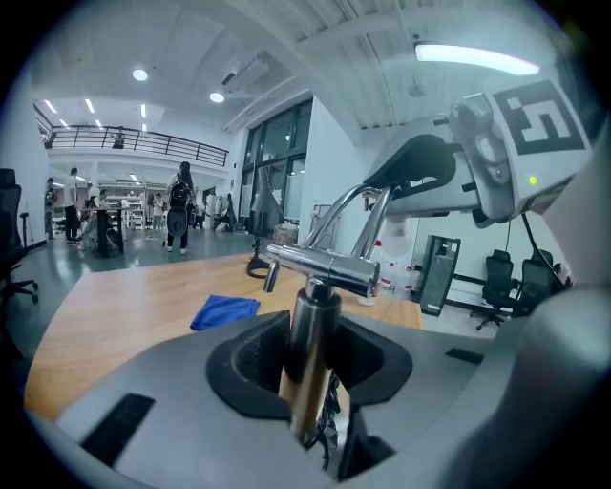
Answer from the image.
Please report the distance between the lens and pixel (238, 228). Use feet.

15.6 ft

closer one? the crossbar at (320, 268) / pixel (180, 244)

The crossbar at (320, 268)

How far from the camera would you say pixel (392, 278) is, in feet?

7.4 ft

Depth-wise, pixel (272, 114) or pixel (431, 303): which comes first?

Pixel (431, 303)

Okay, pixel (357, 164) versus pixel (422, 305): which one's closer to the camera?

Pixel (422, 305)

